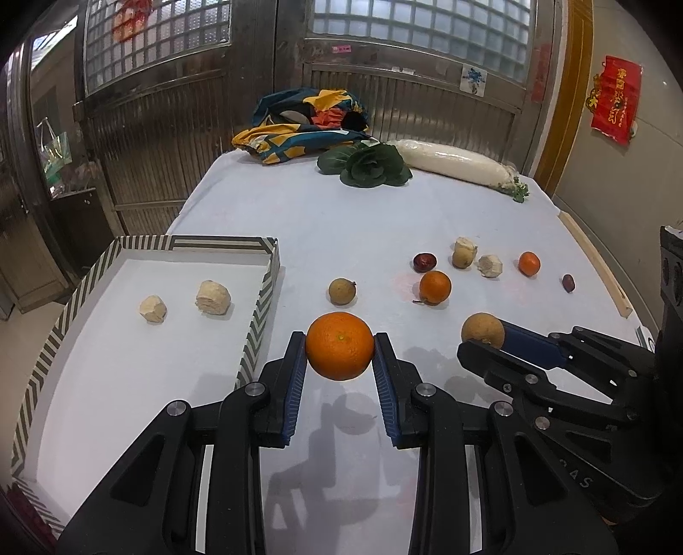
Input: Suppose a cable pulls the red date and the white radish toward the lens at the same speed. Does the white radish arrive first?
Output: no
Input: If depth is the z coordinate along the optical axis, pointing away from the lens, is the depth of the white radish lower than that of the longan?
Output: no
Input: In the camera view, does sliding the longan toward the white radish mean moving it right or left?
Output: right
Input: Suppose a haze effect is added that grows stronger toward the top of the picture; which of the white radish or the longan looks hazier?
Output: the white radish
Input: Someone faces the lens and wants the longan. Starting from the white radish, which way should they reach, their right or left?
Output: right
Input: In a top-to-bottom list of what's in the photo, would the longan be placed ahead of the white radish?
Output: no
